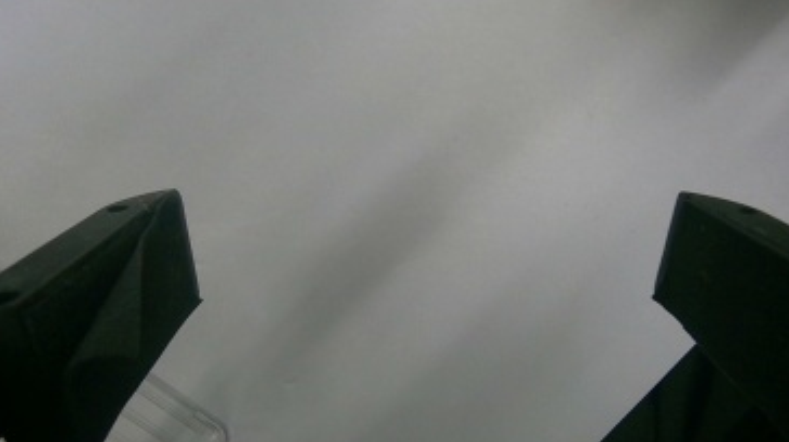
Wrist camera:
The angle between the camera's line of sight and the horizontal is 82 deg.
